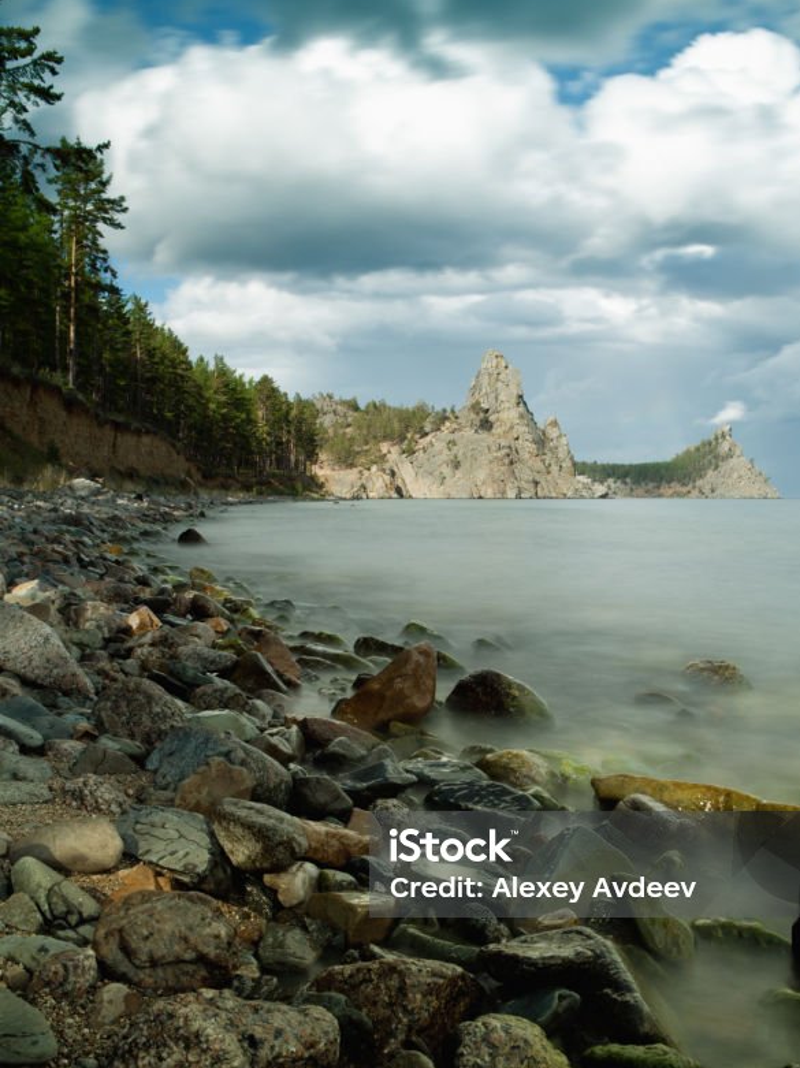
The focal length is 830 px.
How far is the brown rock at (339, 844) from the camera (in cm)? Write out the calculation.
Endpoints: (305, 842), (370, 850)
Physical span: about 35.2 cm
Apparent span = sqrt((370 - 305)^2 + (850 - 842)^2) = 65 px
Depth = focal length * physical span / apparent span = 830 * 35.2 / 65 = 449.5 cm
